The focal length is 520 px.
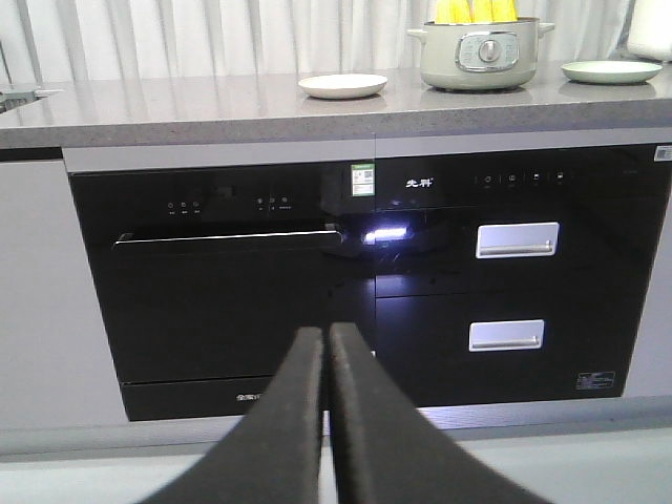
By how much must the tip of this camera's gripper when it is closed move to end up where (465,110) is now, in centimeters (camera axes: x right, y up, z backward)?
(25.9, 24.9, -83.3)

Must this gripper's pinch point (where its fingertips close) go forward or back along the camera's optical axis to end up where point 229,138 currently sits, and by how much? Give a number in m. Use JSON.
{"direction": "forward", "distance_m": 0.850}

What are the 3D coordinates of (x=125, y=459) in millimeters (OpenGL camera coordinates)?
(-484, -559, -1279)

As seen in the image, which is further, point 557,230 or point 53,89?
point 53,89

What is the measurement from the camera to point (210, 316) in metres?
1.123

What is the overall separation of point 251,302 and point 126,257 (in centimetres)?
27.0

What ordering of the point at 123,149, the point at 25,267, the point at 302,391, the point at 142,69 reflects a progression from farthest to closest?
the point at 142,69 > the point at 25,267 > the point at 123,149 > the point at 302,391

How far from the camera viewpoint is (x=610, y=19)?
1490 mm

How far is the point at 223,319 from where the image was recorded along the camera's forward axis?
112.8 cm

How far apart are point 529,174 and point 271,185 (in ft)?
1.657

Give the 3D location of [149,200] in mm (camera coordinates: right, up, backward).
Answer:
(-339, 59, -1016)

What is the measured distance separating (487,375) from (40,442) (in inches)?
42.42

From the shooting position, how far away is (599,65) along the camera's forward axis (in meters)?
1.226

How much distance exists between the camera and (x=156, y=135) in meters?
0.963

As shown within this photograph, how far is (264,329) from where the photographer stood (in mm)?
1145

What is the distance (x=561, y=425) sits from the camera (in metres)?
1.302

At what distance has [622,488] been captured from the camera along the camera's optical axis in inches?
45.00

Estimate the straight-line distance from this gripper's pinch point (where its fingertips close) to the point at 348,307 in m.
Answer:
1.023

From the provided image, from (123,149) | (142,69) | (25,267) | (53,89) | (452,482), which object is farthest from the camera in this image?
(142,69)

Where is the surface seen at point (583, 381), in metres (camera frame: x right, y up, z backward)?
(0.613, -0.358, -1.240)

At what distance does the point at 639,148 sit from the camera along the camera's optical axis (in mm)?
1003

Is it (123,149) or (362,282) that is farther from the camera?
(362,282)

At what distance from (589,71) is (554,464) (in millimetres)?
882

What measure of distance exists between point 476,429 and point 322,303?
54.2 centimetres

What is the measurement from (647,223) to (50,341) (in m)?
1.275

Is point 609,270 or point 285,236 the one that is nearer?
point 285,236

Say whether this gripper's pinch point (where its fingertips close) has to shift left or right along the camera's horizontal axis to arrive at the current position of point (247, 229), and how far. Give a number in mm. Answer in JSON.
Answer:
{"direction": "left", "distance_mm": 156}
